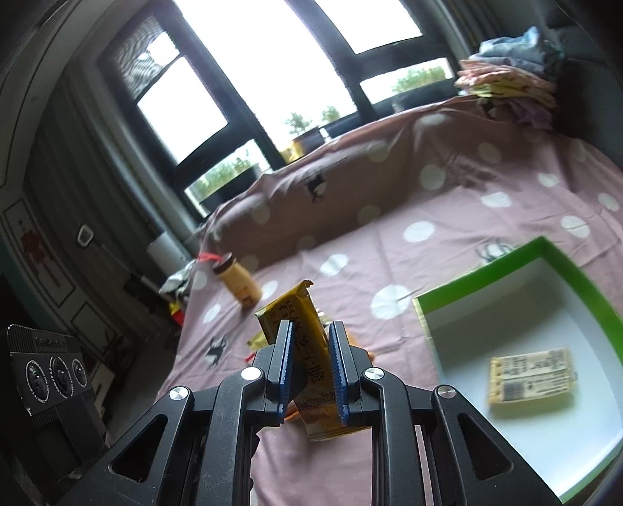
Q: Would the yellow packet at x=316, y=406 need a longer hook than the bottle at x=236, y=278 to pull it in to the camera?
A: No
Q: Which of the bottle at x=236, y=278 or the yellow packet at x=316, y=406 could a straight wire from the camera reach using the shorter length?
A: The yellow packet
